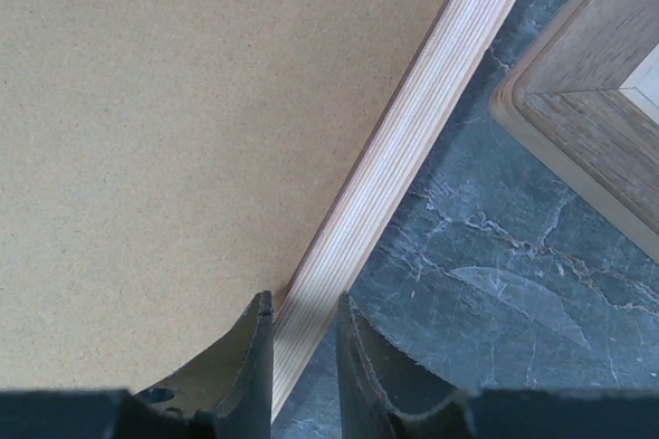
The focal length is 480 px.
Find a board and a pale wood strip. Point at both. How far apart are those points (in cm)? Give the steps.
Board: pixel (640, 95), depth ≈ 13.1 cm
Pale wood strip: pixel (447, 75), depth ≈ 14.6 cm
Offset across the image ≈ 5.0 cm
Depth offset = 14.6 − 13.1 = 1.5 cm
Distance = √(offset across the image² + depth offset²) = √(5.0² + 1.5²) = 5.2 cm
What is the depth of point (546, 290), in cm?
16.5
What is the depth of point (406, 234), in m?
0.164
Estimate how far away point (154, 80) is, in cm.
15.0
